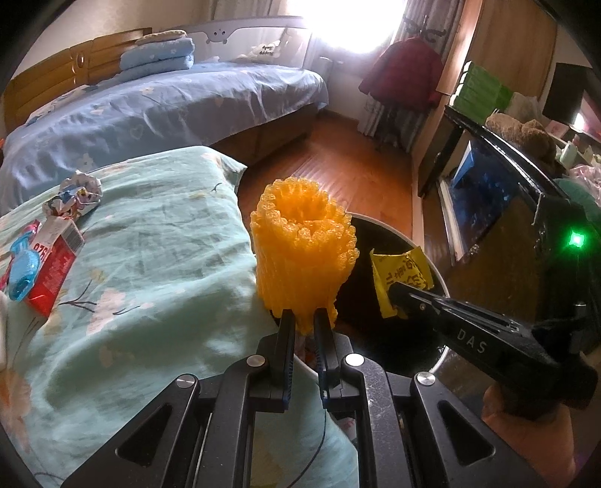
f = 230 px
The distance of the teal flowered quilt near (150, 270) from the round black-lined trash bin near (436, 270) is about 10.9 inches.
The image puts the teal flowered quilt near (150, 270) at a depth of 5.7 inches.
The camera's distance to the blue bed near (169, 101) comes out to 16.2 inches.
